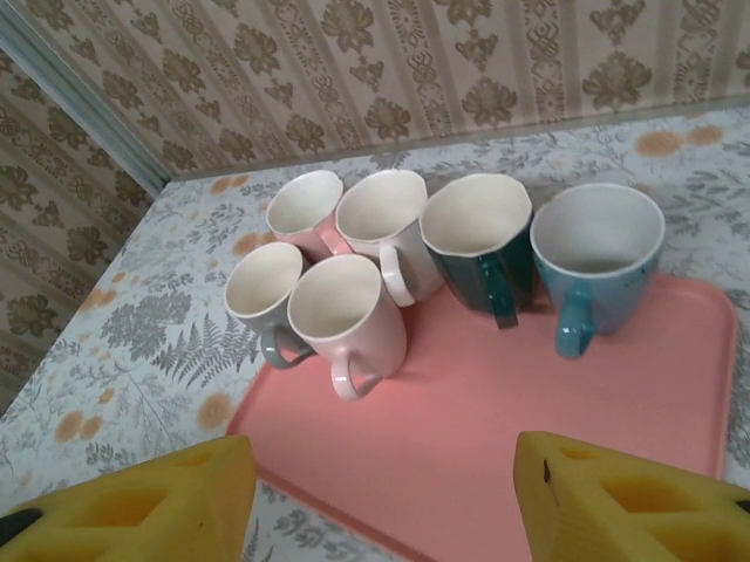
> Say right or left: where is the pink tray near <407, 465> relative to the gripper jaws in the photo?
right
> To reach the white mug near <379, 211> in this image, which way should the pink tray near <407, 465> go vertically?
up
